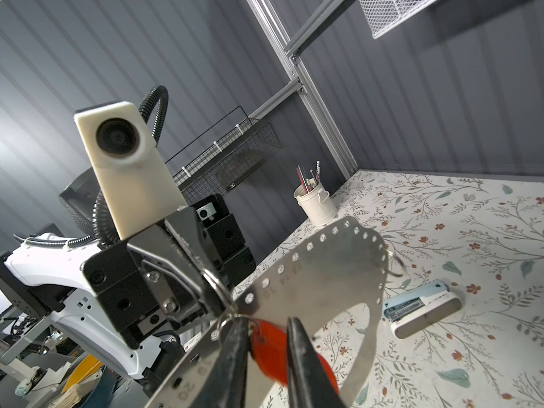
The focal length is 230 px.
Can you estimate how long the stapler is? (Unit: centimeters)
Probably 9.4 cm.
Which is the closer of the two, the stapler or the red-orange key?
Pretty sure it's the red-orange key.
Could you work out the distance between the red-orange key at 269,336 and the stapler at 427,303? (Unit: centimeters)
Approximately 35.6 cm.
